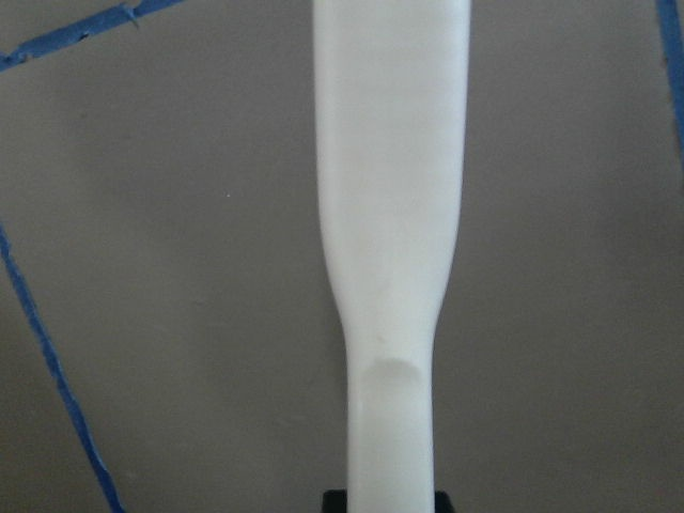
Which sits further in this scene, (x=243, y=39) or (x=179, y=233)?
(x=179, y=233)

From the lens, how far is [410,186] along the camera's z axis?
0.118 m

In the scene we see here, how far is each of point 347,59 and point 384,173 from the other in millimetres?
29

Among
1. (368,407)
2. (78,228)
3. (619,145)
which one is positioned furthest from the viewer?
(78,228)

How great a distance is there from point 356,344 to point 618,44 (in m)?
0.235

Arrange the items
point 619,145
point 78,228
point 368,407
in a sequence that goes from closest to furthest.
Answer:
point 368,407
point 619,145
point 78,228

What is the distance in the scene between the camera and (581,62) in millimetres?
260

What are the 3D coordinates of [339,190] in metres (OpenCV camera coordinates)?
(-0.001, -0.016, 0.122)

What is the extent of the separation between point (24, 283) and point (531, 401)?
1.063 ft

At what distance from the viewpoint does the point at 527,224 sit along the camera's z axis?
281 mm

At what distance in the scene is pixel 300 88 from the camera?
0.274 meters

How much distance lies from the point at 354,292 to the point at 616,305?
0.748 ft

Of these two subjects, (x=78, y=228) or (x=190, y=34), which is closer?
(x=190, y=34)

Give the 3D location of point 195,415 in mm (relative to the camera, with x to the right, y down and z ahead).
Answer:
(-97, 104, 322)

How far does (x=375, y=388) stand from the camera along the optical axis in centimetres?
11.9

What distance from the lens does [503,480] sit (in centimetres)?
31.6

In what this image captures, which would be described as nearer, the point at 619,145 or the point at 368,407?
the point at 368,407

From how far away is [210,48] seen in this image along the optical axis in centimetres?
27.2

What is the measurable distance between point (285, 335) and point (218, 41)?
17.4 cm

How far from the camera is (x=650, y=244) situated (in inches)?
10.94

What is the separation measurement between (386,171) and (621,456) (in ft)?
0.949

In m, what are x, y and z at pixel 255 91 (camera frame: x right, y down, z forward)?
(-0.049, -0.091, 0.276)

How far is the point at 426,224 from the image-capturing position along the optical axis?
0.120m
